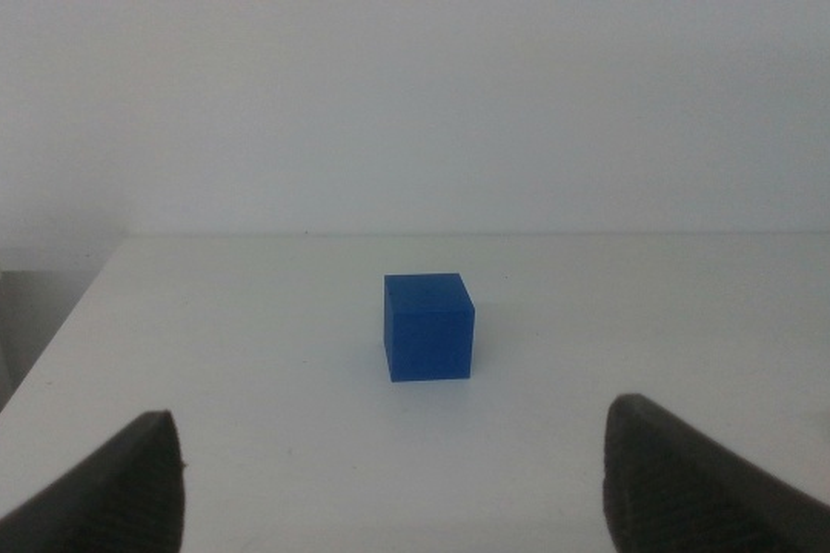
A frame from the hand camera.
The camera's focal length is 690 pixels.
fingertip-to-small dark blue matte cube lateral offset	Right 1.1 inches
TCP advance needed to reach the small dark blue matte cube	10.9 inches
